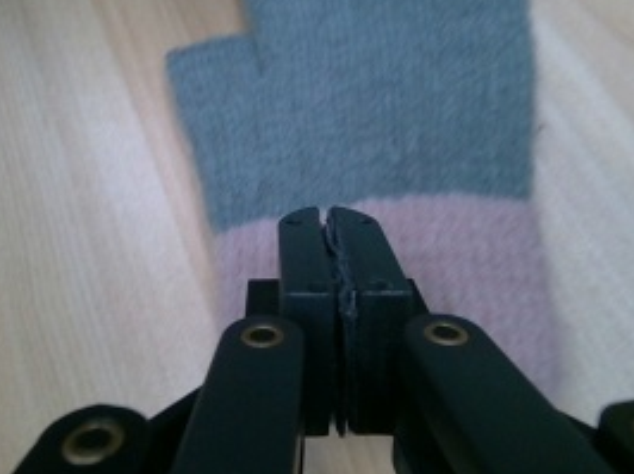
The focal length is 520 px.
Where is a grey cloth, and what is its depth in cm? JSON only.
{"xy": [361, 101], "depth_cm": 15.3}
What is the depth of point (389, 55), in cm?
15.5
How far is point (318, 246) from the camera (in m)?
0.090
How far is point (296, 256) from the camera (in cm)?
8.7
